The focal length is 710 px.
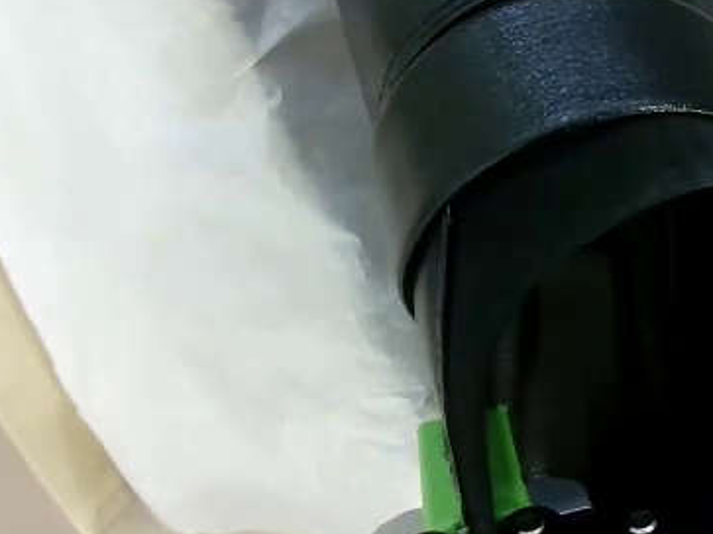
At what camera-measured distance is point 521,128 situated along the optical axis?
8.8 centimetres

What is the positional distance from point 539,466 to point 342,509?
0.111m

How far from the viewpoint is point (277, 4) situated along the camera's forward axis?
160 mm

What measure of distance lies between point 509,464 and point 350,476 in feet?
0.394

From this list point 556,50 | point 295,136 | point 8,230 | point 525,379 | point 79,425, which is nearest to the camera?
point 556,50

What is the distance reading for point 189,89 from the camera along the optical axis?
0.180 metres

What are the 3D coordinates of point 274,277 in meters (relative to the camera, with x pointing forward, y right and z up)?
(0.199, -0.023, -0.003)

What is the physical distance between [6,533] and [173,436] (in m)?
0.222

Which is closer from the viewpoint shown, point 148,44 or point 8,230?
point 148,44

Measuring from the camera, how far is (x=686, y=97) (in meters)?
0.086

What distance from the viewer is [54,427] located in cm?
33.7

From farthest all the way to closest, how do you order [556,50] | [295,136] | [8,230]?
[8,230] > [295,136] > [556,50]

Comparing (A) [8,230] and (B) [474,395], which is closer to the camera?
(B) [474,395]

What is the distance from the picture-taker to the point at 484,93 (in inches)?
3.62

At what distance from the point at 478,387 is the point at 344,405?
113mm

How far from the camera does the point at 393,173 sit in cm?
10.5

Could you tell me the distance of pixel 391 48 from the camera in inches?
4.19

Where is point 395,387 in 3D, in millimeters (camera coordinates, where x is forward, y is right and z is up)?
(196, 11, -34)

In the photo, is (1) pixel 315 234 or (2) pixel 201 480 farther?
(2) pixel 201 480

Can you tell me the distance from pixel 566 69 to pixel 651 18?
17 mm

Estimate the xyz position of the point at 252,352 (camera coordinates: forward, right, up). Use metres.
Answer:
(0.223, -0.033, -0.027)

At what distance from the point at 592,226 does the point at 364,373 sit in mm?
120

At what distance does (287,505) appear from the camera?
25.9 centimetres
